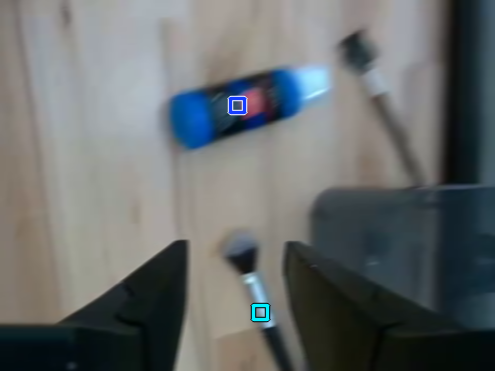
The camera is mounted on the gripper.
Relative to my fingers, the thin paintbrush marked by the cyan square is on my right.
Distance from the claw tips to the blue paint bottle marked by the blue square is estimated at 4.5 in.
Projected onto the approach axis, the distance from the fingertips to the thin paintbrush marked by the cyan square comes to 4.6 in.
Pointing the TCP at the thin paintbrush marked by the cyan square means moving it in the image down.
